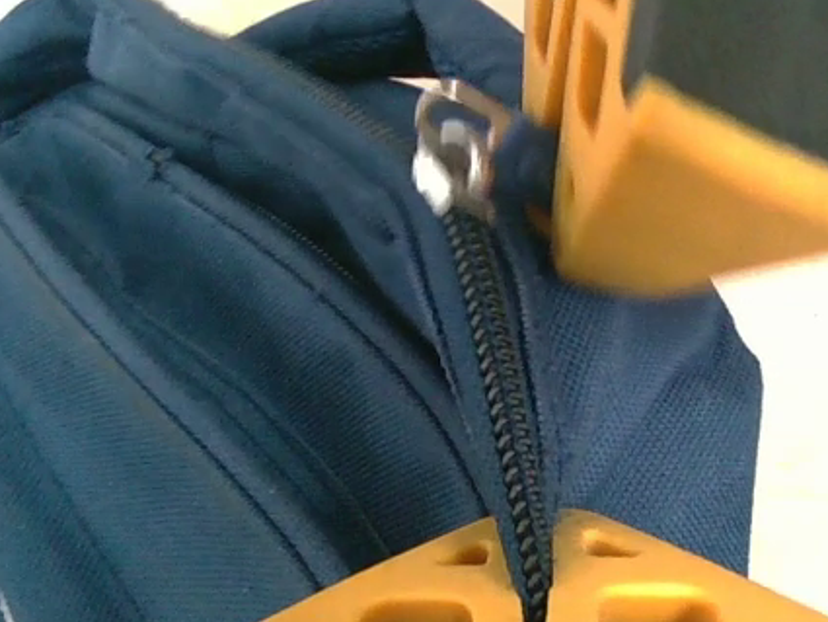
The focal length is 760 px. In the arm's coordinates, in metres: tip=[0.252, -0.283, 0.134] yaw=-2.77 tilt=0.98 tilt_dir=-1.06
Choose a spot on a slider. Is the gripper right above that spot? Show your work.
Slider: at (451, 158)
Going straight down, the gripper lands at: (532, 547)
Gap right in the picture ≈ -0.004 m
Gap up in the picture ≈ 0.040 m
Picture right, in the arm's axes = (cos(yaw), sin(yaw)) = (cos(-2.77), sin(-2.77)) = (-0.932, -0.363)
Picture up, in the arm's axes = (-sin(yaw), cos(yaw)) = (0.363, -0.932)
Move = gap right × picture right + gap up × picture up = -0.004 × (-0.932, -0.363) + 0.040 × (0.363, -0.932) = (0.018, -0.036) m
New position = tip + move = (0.252, -0.283) + (0.018, -0.036) = (0.270, -0.319) m
Distance to move = √(0.018² + (-0.036)²) = 0.040 m
Lined up (within 0.02 m)? 0.040 ≥ 0.02, so no
